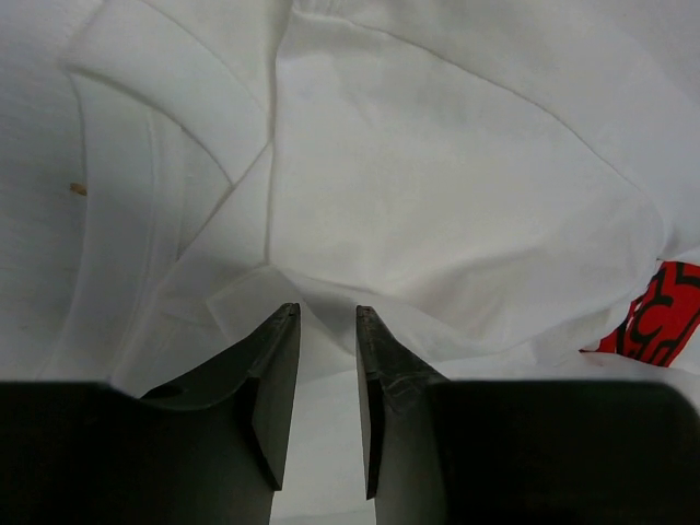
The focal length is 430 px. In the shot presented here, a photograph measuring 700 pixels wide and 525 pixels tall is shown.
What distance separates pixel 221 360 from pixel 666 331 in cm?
34.7

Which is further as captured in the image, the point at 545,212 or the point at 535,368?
the point at 535,368

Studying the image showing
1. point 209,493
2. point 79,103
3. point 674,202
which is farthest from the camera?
point 674,202

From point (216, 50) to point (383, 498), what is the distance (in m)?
0.134

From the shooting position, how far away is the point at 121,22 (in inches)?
4.87

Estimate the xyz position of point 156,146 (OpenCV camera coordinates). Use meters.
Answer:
(-0.061, -0.040, 0.140)

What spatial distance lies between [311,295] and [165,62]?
0.095 metres

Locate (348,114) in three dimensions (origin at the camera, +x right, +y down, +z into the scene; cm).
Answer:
(0.2, -5.7, 15.9)

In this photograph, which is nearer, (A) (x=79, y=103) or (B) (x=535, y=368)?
(A) (x=79, y=103)

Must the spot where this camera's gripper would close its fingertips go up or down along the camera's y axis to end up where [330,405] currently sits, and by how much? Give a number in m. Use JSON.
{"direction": "down", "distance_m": 0.053}

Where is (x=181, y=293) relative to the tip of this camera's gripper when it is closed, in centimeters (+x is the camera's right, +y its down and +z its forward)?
(-5.6, -0.6, 1.4)

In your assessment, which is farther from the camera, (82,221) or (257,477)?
(82,221)

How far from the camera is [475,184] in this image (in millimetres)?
193

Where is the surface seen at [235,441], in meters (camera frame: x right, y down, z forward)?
(-0.017, 0.028, 0.068)

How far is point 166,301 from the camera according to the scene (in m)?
0.163

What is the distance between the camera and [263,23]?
137 millimetres

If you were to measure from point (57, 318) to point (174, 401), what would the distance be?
11.4 centimetres

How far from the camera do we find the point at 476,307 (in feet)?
0.607

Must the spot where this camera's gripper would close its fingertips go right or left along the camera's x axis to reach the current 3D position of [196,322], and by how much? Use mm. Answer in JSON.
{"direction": "left", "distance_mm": 53}

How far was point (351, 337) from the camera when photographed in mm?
183

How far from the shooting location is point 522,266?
204 millimetres

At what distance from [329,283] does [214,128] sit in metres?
0.074

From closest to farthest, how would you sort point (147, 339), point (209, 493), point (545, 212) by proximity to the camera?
point (209, 493) < point (147, 339) < point (545, 212)

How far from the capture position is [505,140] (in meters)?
0.189

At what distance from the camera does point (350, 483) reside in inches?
9.76

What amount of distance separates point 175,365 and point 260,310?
0.141 feet

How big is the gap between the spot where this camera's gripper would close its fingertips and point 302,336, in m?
0.037
